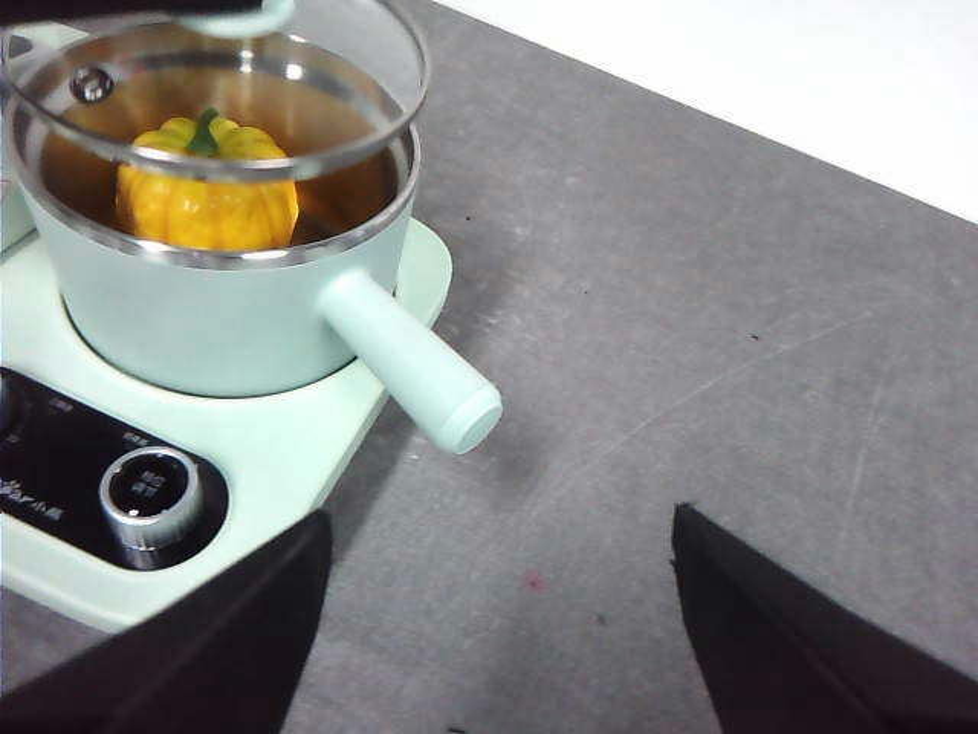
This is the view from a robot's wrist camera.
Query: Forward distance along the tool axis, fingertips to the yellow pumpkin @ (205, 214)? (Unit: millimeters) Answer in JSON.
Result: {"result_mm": 210}
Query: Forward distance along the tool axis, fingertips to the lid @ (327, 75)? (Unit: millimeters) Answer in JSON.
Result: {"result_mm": 252}
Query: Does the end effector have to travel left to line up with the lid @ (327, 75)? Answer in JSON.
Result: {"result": true}
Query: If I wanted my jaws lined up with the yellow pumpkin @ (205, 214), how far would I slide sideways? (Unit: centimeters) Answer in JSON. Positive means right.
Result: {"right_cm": -13.3}
